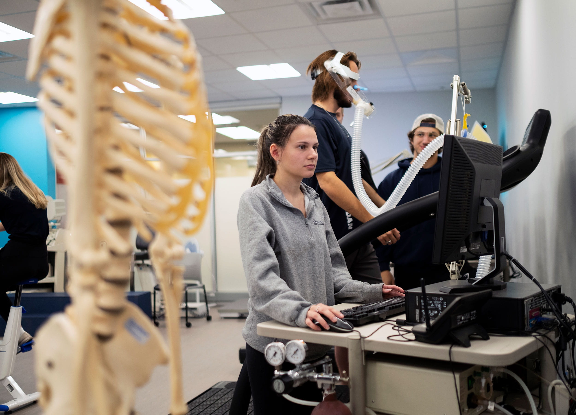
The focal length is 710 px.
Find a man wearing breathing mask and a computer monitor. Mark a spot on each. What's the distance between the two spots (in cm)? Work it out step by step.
Man wearing breathing mask: pixel (340, 164), depth ~ 315.0 cm
Computer monitor: pixel (470, 209), depth ~ 223.3 cm
Offset in the image plane ~ 39.1 cm
Depth offset = 315.0 - 223.3 = 91.7 cm
Straight-line distance = sqrt(offset in the image plane**2 + depth offset**2) = sqrt(39.1**2 + 91.7**2) = 99.7 cm
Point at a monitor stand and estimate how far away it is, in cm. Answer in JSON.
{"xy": [499, 257], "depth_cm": 226.3}
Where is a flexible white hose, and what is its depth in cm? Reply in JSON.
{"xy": [402, 182], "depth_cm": 300.3}
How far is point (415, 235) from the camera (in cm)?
351.0
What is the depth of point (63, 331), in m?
1.344
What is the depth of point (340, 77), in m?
3.126
